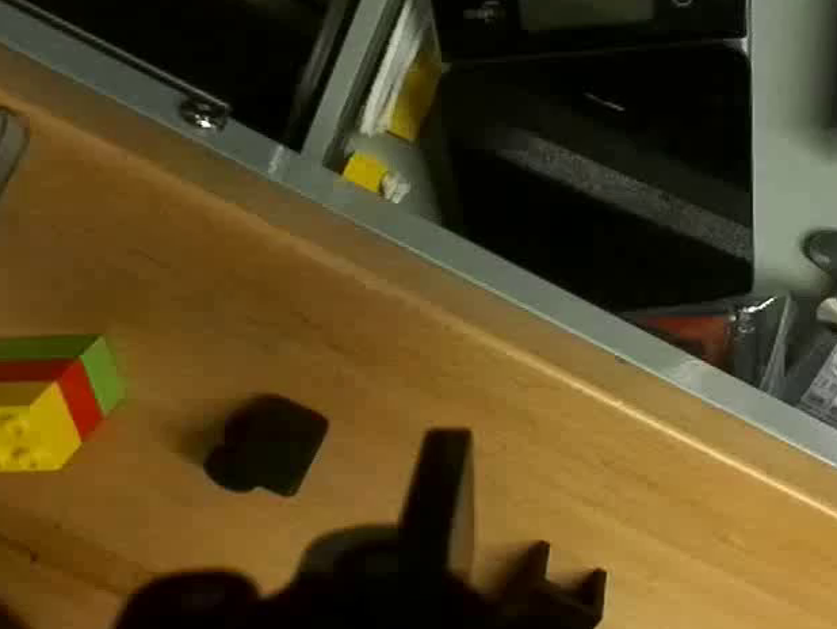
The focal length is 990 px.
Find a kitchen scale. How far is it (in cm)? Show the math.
Location: (595, 121)
Edges: (435, 120), (750, 116)
Span in pixels = sqrt((750 - 435)^2 + (120 - 116)^2) = 315 px
True span ≈ 15.5 cm
Depth = focal length * true span / span in pixels = 990 * 15.5 / 315 = 48.7 cm
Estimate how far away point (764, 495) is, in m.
0.446
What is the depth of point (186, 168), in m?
0.410
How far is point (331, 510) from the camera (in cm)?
47.5
